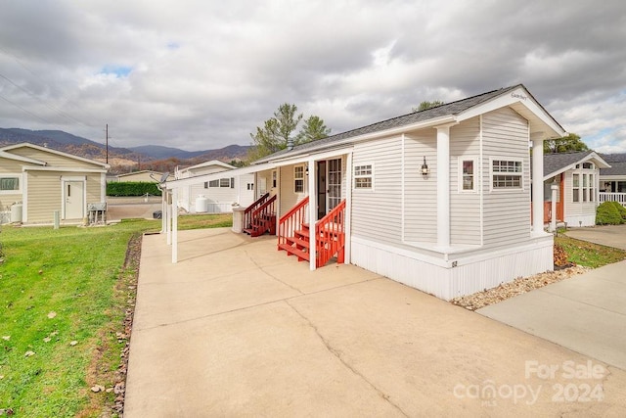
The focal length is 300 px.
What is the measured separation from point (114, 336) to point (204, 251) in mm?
5257

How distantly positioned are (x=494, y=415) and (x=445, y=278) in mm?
2825

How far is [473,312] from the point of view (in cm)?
468

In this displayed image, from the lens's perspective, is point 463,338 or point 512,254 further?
point 512,254

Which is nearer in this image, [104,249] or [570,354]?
[570,354]

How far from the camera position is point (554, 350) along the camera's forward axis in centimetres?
352

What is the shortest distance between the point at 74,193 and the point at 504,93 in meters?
19.5

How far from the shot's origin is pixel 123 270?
23.0ft

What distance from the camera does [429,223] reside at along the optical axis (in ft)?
19.0

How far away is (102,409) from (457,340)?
382 cm

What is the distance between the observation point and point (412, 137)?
5.96 metres

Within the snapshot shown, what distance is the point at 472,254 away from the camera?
18.0ft

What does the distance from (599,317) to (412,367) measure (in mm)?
3456

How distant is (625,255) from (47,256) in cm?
1606

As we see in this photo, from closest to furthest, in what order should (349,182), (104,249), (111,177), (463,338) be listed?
(463,338)
(349,182)
(104,249)
(111,177)

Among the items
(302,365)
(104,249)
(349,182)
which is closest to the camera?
(302,365)

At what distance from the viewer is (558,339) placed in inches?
150

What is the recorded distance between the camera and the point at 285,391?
2781 mm

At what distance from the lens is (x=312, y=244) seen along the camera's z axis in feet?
23.0

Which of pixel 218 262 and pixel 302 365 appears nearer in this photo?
pixel 302 365

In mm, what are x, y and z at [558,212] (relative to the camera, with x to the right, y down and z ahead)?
(11971, 191, 14586)

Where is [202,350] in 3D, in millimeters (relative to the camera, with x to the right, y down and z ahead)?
(-1298, 1673, 3521)

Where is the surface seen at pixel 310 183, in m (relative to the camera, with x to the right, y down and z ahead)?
(-0.06, -0.61, 7.15)
